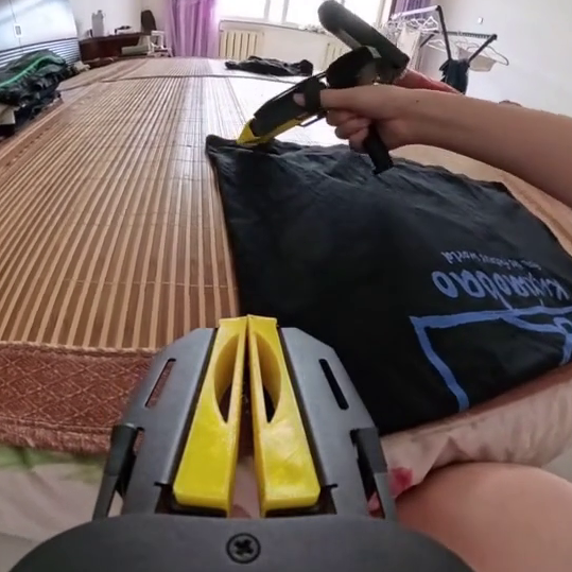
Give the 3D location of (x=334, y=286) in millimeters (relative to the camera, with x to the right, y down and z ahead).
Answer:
(49, -1, 303)

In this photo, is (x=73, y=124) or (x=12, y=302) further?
(x=73, y=124)

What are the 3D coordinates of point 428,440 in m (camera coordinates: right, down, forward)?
(0.126, 0.127, 0.221)

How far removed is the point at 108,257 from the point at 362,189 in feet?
1.287

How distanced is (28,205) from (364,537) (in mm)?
503

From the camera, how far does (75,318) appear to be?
22.0 centimetres

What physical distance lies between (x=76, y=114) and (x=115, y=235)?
2.224 ft

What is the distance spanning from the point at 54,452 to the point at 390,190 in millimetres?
571

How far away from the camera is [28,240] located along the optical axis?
0.898 ft

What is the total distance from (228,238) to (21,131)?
75.5 centimetres

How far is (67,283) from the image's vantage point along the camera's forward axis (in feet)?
0.801

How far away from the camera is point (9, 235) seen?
0.274 meters

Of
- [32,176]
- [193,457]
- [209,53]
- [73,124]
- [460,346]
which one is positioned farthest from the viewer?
[209,53]

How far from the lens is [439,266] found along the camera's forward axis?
36.0 cm

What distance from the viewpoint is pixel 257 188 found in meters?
0.413

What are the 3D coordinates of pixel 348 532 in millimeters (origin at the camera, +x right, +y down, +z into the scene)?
(14, 47, 45)

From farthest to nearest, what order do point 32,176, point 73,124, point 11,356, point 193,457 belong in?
point 73,124 → point 32,176 → point 11,356 → point 193,457

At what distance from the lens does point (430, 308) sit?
11.67 inches

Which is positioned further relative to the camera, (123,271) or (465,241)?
(465,241)

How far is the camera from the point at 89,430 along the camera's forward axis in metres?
0.160

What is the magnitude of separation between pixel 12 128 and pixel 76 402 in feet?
2.792

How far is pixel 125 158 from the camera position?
45.7 centimetres
